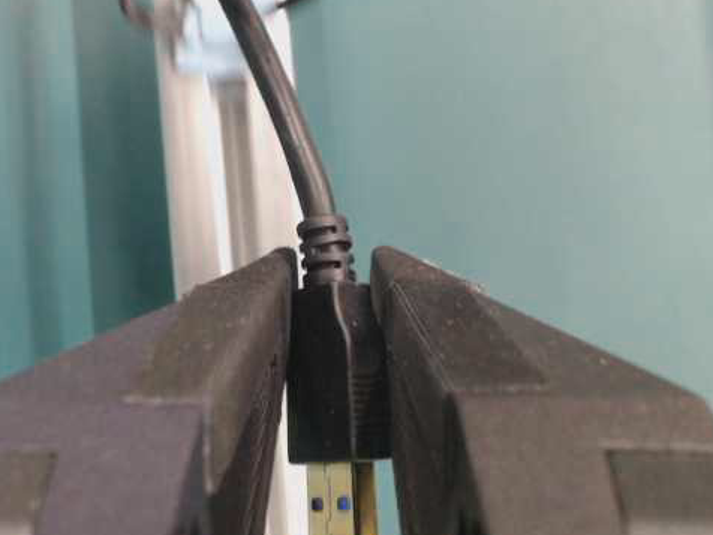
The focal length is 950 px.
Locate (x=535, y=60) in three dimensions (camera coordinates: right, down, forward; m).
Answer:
(0.047, -0.054, 0.252)

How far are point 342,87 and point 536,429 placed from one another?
0.178 m

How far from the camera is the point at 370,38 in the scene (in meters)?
0.246

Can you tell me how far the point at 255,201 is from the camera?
8.25 inches

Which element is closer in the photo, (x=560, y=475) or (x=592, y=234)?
(x=560, y=475)

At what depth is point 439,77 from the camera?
248 mm

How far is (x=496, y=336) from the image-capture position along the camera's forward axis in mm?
99

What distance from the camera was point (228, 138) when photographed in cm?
21.0

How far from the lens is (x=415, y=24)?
0.248 metres

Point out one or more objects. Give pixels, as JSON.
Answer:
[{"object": "wire", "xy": [270, 66]}]

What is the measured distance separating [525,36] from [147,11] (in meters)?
0.098

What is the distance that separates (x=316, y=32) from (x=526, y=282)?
0.084 meters

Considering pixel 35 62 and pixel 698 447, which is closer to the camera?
pixel 698 447

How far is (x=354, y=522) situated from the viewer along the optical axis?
144mm

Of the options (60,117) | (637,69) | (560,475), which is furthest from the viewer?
(637,69)

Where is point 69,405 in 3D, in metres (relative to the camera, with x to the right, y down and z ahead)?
(-0.024, 0.011, 0.078)

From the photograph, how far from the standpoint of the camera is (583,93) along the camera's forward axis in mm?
253

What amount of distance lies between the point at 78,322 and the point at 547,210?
121mm
